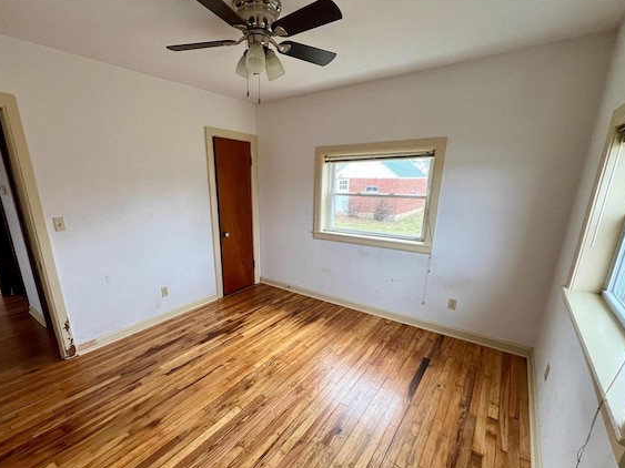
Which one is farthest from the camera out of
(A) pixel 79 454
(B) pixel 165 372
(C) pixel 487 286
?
(C) pixel 487 286

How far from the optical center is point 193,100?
275cm

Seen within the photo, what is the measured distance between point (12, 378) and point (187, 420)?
5.02 feet

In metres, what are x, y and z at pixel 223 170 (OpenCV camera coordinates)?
(-1.10, -0.78, 3.17)

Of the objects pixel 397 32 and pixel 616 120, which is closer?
pixel 616 120

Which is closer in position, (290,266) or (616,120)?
(616,120)

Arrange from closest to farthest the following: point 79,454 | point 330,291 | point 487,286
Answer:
1. point 79,454
2. point 487,286
3. point 330,291

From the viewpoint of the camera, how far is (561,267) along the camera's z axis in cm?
202

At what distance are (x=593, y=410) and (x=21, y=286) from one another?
210 inches

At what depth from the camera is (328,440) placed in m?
1.55

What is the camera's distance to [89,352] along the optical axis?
7.23 feet

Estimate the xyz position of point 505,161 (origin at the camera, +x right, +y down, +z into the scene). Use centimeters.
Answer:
(153, -58, 223)

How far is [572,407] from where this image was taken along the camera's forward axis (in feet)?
4.05

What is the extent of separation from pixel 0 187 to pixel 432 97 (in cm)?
431

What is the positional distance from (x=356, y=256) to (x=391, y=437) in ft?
5.81

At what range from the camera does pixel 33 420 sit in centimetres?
155

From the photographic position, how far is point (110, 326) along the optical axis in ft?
7.73

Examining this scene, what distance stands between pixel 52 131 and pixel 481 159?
3403mm

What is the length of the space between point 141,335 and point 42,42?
2.48 meters

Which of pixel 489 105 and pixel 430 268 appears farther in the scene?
pixel 430 268

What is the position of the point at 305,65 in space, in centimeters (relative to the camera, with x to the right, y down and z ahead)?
(-7, -140, 223)

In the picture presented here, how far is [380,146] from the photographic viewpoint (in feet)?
8.92

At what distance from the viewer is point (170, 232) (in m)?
2.76
